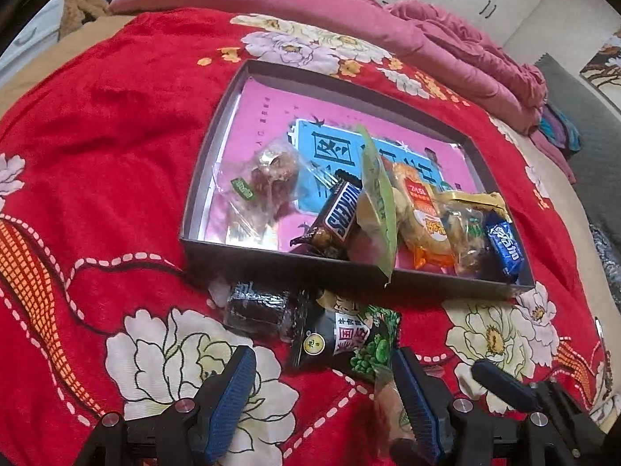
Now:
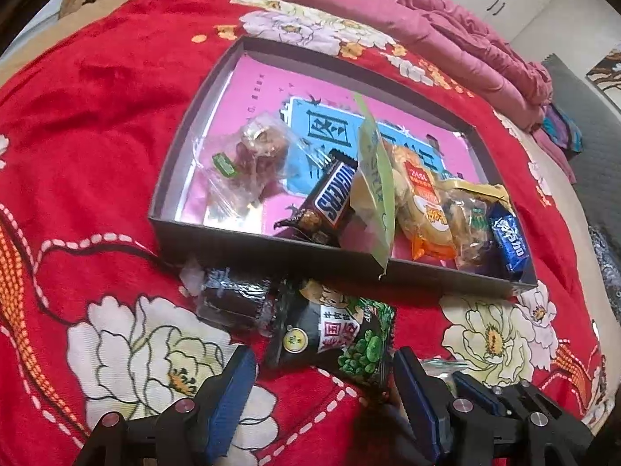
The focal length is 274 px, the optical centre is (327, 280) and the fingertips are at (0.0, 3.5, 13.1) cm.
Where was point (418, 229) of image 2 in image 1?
[418, 241]
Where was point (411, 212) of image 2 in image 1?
[411, 225]
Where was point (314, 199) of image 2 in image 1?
[325, 217]
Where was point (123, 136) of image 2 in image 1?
[141, 160]
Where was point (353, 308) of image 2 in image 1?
[364, 315]
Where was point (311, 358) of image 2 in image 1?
[328, 360]
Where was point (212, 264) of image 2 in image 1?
[237, 278]
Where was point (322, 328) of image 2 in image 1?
[337, 333]
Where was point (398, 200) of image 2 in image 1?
[399, 216]
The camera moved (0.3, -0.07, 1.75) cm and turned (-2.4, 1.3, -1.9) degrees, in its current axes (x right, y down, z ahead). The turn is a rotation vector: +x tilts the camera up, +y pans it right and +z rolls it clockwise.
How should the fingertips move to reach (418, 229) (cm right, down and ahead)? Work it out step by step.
Same point in image 1: (418, 241)
Lens distortion: small
With the camera's turn undone = (418, 241) rotated by (2.4, -1.3, 1.9) degrees = (413, 232)
Parallax in x = 413 - 418 = -5 px, too small to triangulate
Estimated depth ≈ 15.9 cm
Right of the camera ≈ 5.6 cm
Down from the camera ≈ -3.1 cm
From the fingertips = (right, down, depth) - fingertips = (5.6, -3.1, 15.9) - (0.0, 3.5, 13.1) = (5.6, -6.6, 2.8) cm
Between the fingers? no
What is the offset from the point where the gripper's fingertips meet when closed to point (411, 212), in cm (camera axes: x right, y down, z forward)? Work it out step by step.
Same point in image 1: (411, 225)
Lens distortion: small
With the camera's turn undone = (411, 225) rotated by (2.4, -1.3, 1.9) degrees = (407, 216)
Parallax in x = 407 - 411 = -4 px, too small to triangulate
Estimated depth ≈ 16.3 cm
Right of the camera ≈ 5.3 cm
Down from the camera ≈ -4.3 cm
From the fingertips = (right, down, depth) - fingertips = (5.3, -4.3, 16.3) - (0.0, 3.5, 13.1) = (5.3, -7.8, 3.2) cm
Between the fingers? no
